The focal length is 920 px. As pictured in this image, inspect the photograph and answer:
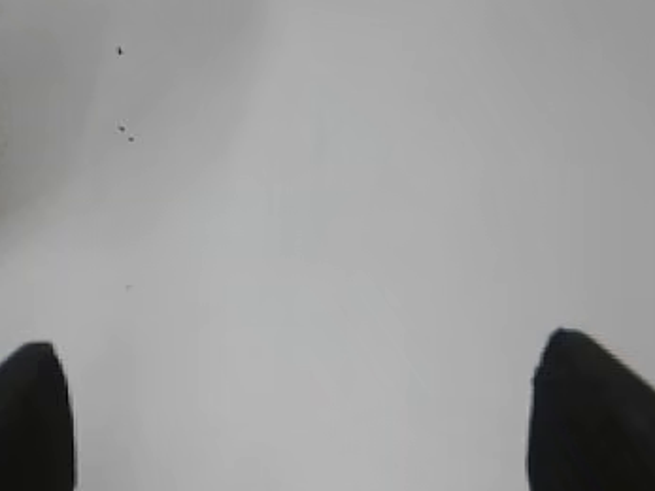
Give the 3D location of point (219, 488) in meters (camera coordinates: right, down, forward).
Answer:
(-0.041, 0.091, 0.351)

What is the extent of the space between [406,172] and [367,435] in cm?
14.1

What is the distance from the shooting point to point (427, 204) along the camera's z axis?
436mm

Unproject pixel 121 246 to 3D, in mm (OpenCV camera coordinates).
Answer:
(-95, 0, 426)

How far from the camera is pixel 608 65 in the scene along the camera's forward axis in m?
0.49

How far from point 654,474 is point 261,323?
1.037ft

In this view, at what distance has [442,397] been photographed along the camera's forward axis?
1.222 ft

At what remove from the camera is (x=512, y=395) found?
0.37 m

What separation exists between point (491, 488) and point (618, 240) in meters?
0.14

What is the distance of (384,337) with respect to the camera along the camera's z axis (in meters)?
0.39

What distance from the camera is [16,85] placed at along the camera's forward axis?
1.632ft

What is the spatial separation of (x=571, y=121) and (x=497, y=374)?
0.508 ft

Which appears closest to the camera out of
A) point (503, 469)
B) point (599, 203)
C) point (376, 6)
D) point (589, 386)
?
point (589, 386)

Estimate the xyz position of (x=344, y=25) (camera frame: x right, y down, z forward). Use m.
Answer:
(0.010, -0.125, 0.521)

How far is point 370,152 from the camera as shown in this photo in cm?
45.9

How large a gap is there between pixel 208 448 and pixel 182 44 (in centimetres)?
24.8

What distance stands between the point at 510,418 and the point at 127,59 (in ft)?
0.94

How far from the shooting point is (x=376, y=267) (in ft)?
1.36

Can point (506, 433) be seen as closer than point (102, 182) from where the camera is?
Yes

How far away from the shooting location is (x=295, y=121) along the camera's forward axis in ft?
1.55

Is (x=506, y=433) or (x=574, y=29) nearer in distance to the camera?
(x=506, y=433)

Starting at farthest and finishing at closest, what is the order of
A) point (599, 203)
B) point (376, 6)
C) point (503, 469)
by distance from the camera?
point (376, 6)
point (599, 203)
point (503, 469)

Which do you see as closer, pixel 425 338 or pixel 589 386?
pixel 589 386
